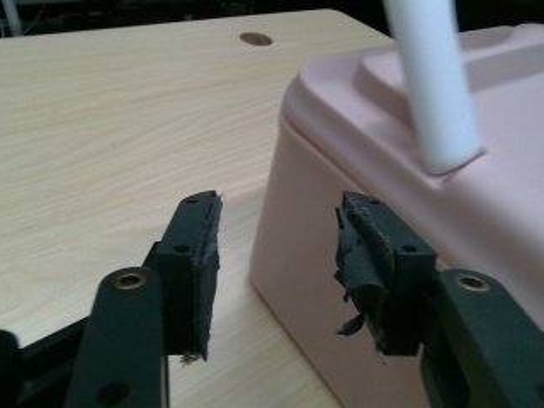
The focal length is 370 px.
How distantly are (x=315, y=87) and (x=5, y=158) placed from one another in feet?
0.867

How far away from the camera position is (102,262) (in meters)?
0.233

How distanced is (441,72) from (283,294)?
5.63 inches

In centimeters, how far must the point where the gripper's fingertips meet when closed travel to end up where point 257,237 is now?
10.4

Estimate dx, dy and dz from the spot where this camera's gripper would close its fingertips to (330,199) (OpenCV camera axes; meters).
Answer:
(0.021, -0.008, 0.041)

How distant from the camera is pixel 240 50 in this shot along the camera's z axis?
1.663ft

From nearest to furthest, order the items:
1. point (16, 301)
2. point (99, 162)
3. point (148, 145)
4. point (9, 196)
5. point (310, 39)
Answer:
point (16, 301) → point (9, 196) → point (99, 162) → point (148, 145) → point (310, 39)

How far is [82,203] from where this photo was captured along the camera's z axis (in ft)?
0.862

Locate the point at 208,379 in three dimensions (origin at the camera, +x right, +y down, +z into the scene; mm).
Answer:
(-35, 95, 197)

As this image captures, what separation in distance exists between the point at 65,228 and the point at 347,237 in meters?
0.221

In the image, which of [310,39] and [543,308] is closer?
[543,308]

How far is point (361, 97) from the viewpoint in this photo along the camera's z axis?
0.481 ft

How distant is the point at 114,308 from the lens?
62 millimetres

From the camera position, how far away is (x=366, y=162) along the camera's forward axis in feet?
0.437

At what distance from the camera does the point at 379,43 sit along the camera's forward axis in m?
0.624

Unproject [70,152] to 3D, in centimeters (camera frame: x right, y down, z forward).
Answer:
(-17.0, -4.4, 29.8)

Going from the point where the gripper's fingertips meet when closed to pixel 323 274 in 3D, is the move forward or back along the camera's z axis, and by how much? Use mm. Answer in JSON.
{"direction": "forward", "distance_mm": 63}

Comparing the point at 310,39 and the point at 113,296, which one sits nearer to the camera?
the point at 113,296

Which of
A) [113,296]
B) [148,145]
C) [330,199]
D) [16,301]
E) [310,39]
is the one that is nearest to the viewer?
[113,296]

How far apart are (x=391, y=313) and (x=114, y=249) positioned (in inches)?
8.23

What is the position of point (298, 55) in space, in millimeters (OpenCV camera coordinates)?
(37, -213, 530)

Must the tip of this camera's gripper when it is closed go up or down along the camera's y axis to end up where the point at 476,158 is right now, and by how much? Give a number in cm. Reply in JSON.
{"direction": "up", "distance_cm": 2.0}

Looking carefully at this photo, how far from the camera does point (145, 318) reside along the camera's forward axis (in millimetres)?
60

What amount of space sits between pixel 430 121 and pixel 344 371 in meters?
0.133

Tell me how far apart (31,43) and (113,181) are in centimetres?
26.9

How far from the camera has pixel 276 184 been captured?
18.2cm
